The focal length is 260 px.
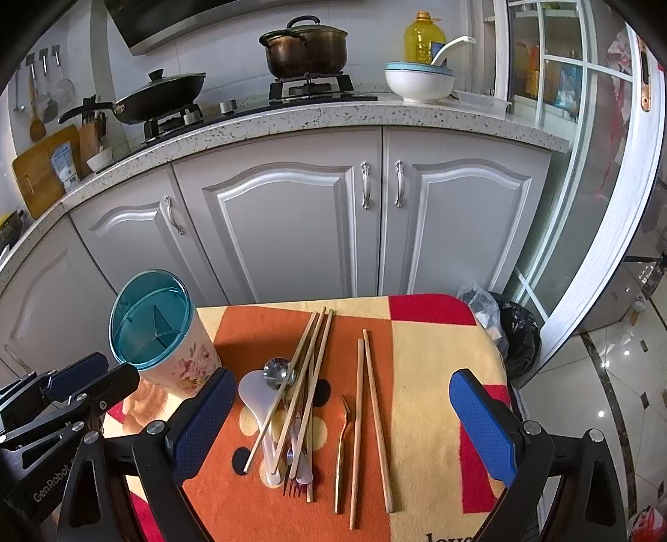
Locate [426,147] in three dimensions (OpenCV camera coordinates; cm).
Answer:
(18.4, -25.4, 47.0)

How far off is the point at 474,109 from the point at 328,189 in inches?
15.24

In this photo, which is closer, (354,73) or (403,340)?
(403,340)

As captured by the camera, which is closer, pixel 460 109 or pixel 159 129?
pixel 460 109

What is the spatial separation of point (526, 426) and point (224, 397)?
0.385 feet

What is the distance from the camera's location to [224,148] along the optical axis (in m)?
0.453

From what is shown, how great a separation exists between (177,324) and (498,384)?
41.9cm

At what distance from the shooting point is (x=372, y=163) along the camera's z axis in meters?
0.498

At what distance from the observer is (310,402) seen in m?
0.273

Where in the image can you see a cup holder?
(164,341)

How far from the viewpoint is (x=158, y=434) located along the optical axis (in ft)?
0.192

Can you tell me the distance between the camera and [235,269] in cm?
66.9

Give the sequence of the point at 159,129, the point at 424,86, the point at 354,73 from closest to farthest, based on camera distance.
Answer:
the point at 424,86, the point at 159,129, the point at 354,73

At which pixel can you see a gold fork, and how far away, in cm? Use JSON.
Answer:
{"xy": [341, 448], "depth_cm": 23.5}

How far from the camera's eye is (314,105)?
43.8 cm

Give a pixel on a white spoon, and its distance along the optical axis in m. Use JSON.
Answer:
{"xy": [256, 400], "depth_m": 0.274}

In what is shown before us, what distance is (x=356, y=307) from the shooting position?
38.7 centimetres

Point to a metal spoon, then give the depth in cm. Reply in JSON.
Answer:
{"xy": [277, 372], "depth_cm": 29.6}

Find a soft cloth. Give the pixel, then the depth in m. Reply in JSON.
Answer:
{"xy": [426, 379], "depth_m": 0.291}

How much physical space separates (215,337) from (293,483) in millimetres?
242

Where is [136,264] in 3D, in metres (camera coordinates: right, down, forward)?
(-0.588, -0.036, 0.629)

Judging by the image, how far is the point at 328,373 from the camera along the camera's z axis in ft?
1.022
